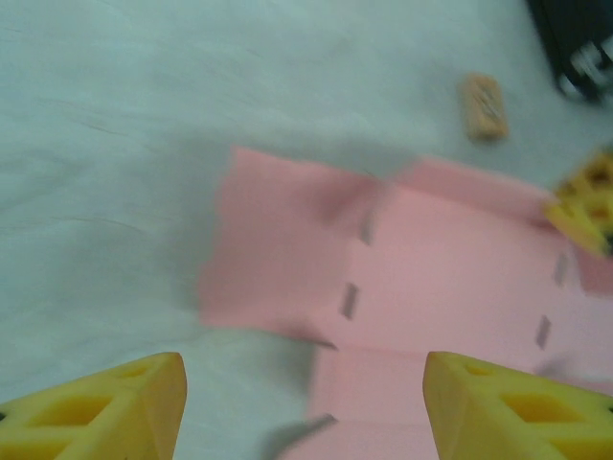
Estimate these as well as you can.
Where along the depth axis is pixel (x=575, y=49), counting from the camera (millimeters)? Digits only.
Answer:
356
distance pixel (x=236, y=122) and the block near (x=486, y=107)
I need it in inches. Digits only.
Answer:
8.4
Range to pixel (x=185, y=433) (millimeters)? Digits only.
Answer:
196
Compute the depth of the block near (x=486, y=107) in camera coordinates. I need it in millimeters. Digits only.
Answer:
319
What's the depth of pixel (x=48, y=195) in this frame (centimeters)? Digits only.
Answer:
21.8
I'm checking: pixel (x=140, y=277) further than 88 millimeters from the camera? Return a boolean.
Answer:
true
